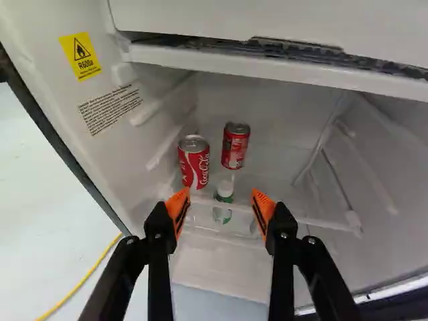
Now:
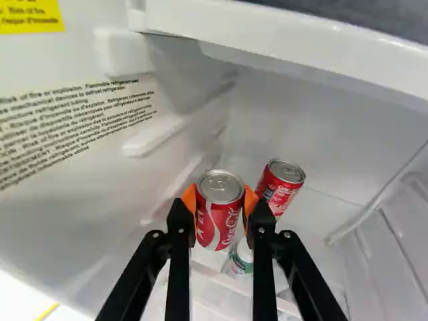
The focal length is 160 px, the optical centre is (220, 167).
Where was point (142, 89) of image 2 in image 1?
[133, 88]
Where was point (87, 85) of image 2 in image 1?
[112, 92]
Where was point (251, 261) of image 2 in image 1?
[227, 196]
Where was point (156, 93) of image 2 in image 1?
[140, 89]
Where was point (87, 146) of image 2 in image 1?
[117, 119]
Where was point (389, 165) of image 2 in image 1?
[321, 114]
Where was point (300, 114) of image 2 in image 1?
[250, 86]
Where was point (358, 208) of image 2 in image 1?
[308, 153]
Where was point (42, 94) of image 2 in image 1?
[99, 98]
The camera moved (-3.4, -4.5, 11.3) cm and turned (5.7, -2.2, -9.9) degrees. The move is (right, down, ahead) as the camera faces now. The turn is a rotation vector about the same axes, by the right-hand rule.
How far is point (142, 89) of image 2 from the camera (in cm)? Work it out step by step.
Same point in image 1: (133, 88)
Lens distortion: small
With the camera's turn undone = (133, 88) rotated by (-5.7, 2.2, 9.9) degrees = (157, 96)
Shift in x = 157 - 142 = 15 px
Pixels from centre = 157 - 220 = -63 px
Depth = (focal length * move right - pixels from centre * move ahead) / shift = (160 * (-3.4) - (-63) * 11.3) / 15 = (-544 - (-711.9)) / 15 = 167.9 / 15 = 11.2 cm
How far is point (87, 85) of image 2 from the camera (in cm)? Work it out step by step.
Same point in image 1: (112, 92)
Lens distortion: small
With the camera's turn undone = (112, 92) rotated by (-5.7, 2.2, 9.9) degrees = (137, 96)
Shift in x = 137 - 87 = 50 px
Pixels from centre = 137 - 220 = -83 px
Depth = (focal length * move right - pixels from centre * move ahead) / shift = (160 * (-3.4) - (-83) * 11.3) / 50 = (-544 - (-937.9)) / 50 = 393.9 / 50 = 7.9 cm
